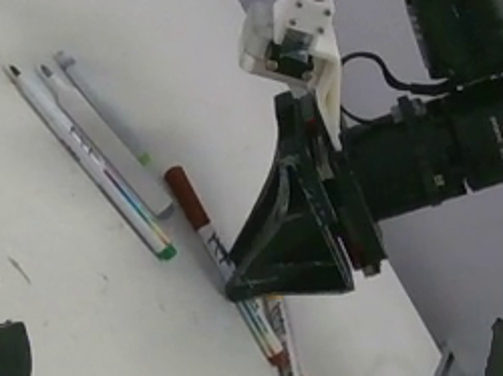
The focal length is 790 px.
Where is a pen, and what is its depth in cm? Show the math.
Position in the image: (31, 85)
Endpoints: (15, 67), (169, 258)
Apparent span = √((169 - 15)² + (258 - 67)²) = 245 px
Real span ≈ 13.2 cm
Depth = focal length × real span / apparent span = 790 × 13.2 / 245 = 42.6 cm
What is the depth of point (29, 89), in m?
0.415
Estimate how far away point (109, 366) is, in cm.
37.1
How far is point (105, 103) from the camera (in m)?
0.475
